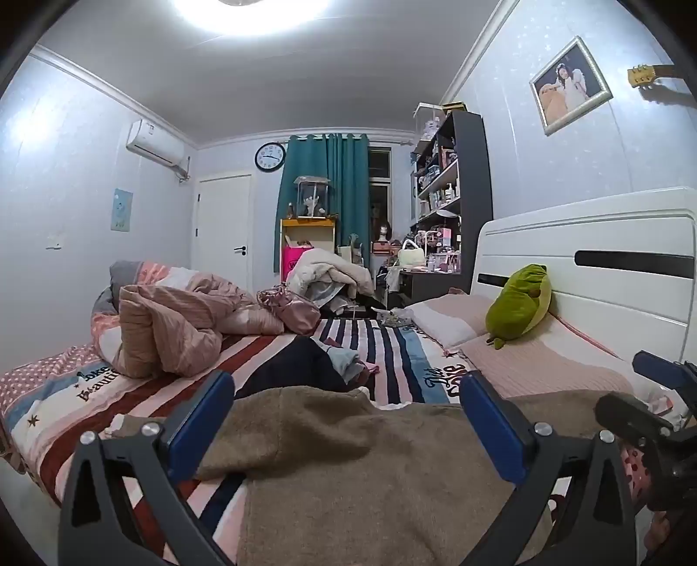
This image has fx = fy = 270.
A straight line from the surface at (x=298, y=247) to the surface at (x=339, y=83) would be 1.88 m long.
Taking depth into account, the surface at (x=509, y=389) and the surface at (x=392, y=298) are 1.63 m apart.
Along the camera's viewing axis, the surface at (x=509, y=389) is 0.54 m out.
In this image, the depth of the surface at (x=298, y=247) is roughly 2.98 m.
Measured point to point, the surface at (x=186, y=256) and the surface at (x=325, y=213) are 2.06 m apart.
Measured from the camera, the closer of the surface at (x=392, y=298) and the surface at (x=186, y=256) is the surface at (x=392, y=298).
